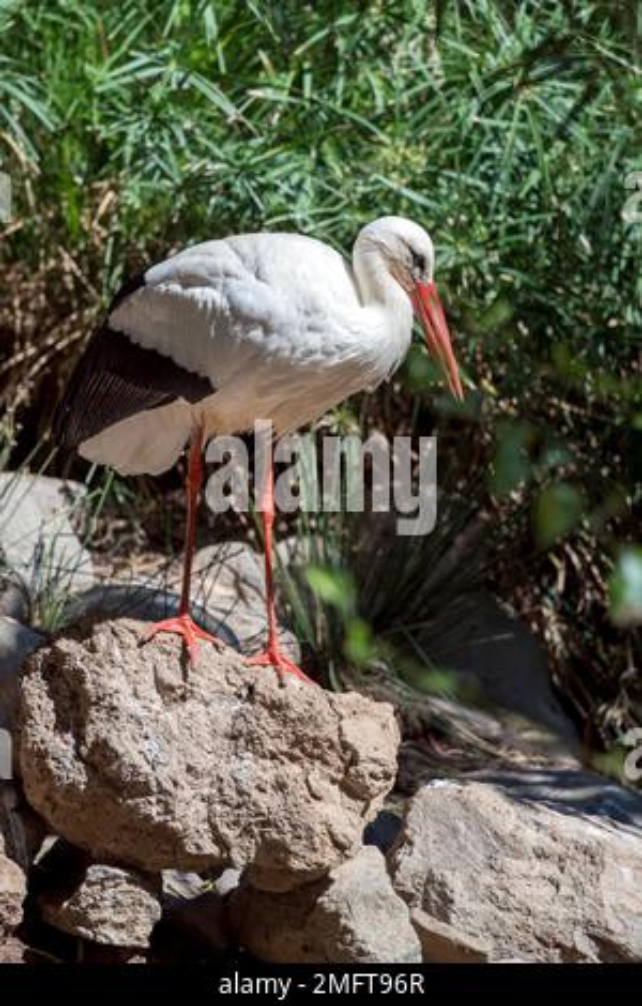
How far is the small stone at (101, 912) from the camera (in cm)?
458.6
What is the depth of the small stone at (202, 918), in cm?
489.1
